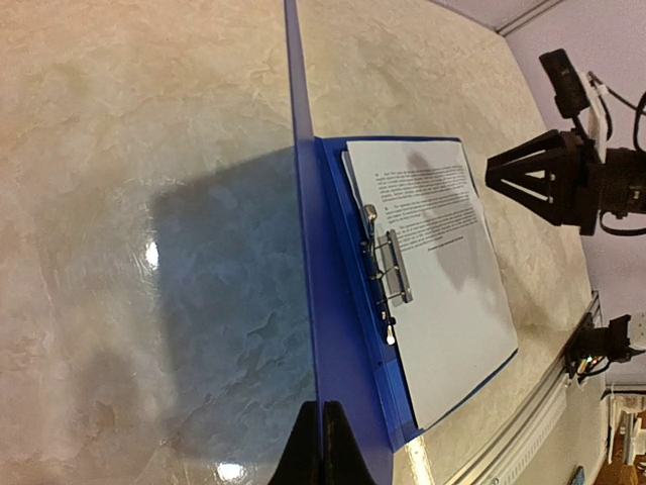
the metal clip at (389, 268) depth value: 31.3 cm
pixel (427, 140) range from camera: 40.3 cm
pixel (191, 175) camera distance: 25.2 cm
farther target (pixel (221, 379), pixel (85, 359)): pixel (221, 379)
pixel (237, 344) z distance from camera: 24.4 cm
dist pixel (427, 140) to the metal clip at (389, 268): 18.7 cm
